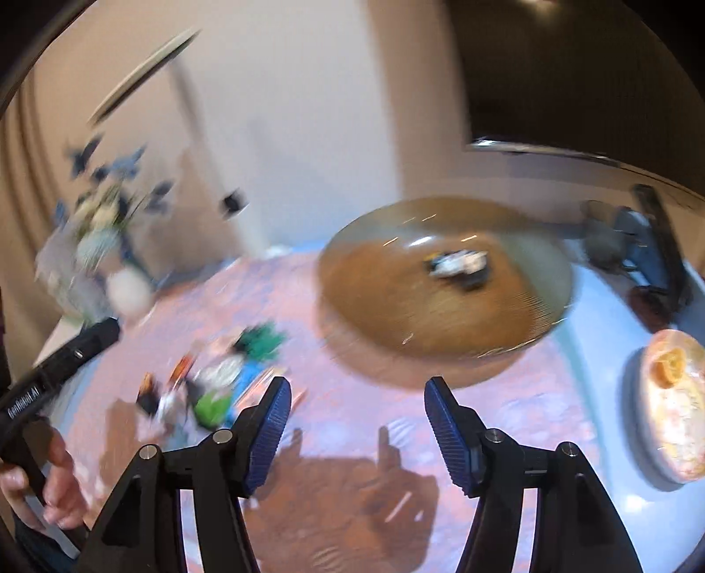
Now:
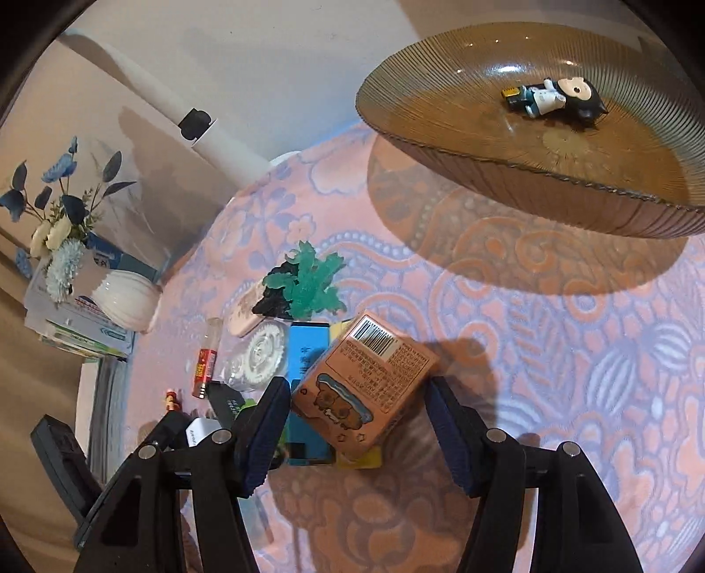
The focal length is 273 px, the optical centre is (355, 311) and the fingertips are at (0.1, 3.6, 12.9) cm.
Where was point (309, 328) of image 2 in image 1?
[254, 369]
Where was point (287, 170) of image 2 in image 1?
[278, 264]
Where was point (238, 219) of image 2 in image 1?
[234, 283]
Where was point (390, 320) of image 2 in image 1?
[297, 378]
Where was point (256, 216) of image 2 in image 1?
[247, 288]
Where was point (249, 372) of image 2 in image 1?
[215, 379]
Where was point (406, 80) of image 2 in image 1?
[365, 236]
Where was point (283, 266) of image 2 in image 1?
[253, 329]
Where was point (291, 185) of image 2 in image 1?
[276, 277]
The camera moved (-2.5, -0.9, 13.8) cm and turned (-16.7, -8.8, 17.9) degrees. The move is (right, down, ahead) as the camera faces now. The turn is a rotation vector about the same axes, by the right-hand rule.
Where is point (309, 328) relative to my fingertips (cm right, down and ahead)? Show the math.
In image 1: (254, 369)
Lens distortion: too large to triangulate
Depth by eye ≈ 15.3 cm
Right of the camera = (x - centre x) × depth / focal length = (309 - 355) × 15.3 / 273 = -2.6 cm
Down from the camera = (y - centre y) × depth / focal length = (328 - 311) × 15.3 / 273 = 1.0 cm
Offset = (right, down, depth) - fingertips = (-2.6, 1.0, 15.3) - (0.1, 3.6, 12.9) = (-2.7, -2.6, 2.4) cm
Is that point where the fingertips would close? no
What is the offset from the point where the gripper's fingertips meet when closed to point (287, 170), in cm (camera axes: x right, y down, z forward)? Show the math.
In image 1: (278, 264)
Lens distortion: too large to triangulate
Depth by eye ≈ 24.6 cm
Right of the camera ≈ -6.9 cm
Down from the camera ≈ -14.5 cm
Offset = (right, down, depth) - fingertips = (-6.9, -14.5, 24.6) - (0.1, 3.6, 12.9) = (-7.0, -18.1, 11.7) cm
Is that point where the fingertips would close? no
